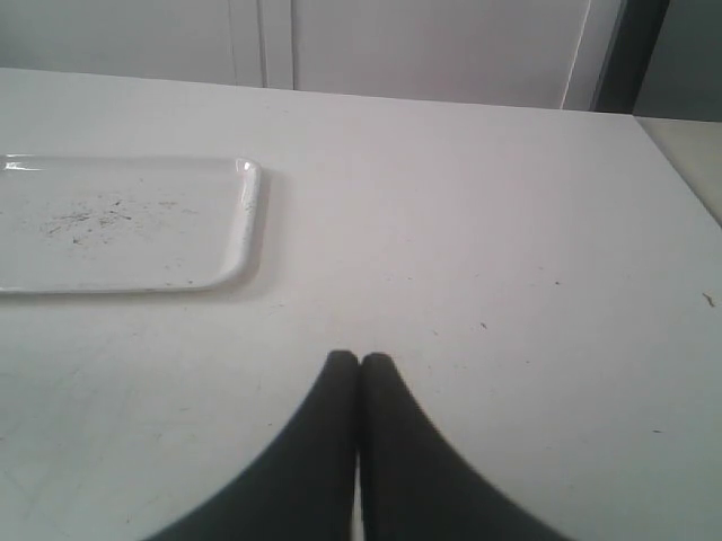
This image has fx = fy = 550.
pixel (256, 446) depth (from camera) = 288 millimeters
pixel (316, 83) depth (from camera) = 1149 millimeters
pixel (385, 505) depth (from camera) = 67 millimeters
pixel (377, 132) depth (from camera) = 616 millimeters
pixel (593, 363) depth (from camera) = 343 millimeters
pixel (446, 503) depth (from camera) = 66 millimeters
